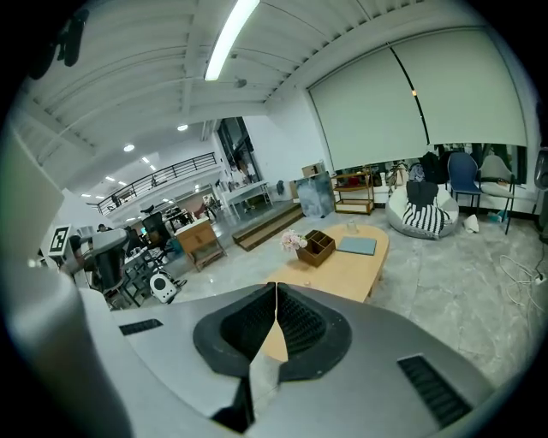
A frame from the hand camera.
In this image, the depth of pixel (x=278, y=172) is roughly 3.58 meters.
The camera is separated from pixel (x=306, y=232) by 2.11 meters.
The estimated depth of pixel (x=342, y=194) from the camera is 2.39 meters.
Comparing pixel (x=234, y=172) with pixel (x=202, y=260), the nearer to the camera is pixel (x=202, y=260).
